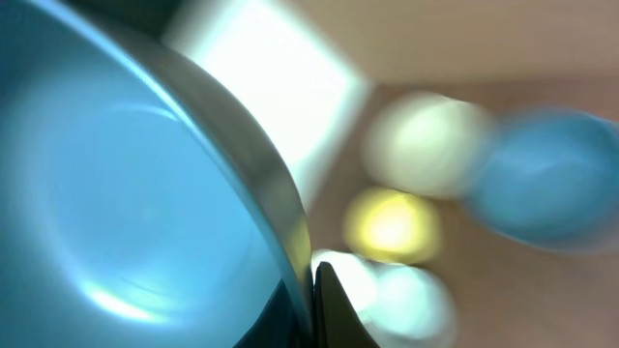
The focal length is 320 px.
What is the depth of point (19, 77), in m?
0.112
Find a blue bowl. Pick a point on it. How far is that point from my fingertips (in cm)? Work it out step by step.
Where the fingertips would meet: pixel (306, 287), depth: about 9.5 cm
Blue bowl: pixel (543, 197), depth: about 39.4 cm
Ahead = object depth - fingertip depth = 39.4 - 9.5 = 29.9 cm
Right of the fingertips: about 30.0 cm
Down from the fingertips: about -0.3 cm
Distance = sqrt(ahead^2 + right^2 + down^2) = sqrt(29.9^2 + 30.0^2 + (-0.3)^2) = 42.4 cm
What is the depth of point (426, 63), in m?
0.564
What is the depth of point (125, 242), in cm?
13.4
